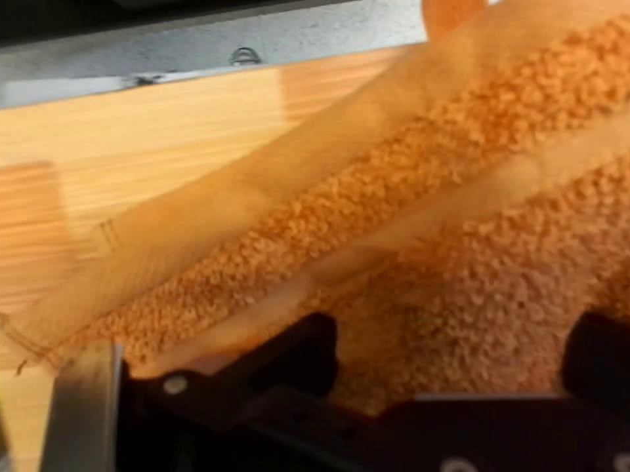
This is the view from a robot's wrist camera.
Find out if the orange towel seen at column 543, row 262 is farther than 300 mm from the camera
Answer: no
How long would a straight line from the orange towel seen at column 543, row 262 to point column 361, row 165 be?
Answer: about 55 mm
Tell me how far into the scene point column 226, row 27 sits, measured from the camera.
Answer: about 701 mm
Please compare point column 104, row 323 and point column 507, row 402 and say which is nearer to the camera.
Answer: point column 507, row 402
